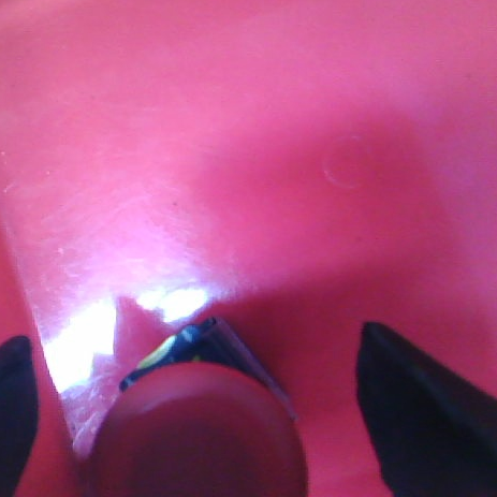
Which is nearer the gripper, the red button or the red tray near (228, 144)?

the red button

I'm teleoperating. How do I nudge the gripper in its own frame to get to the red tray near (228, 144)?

0.8 cm to the right / 3.6 cm up / 7.1 cm forward

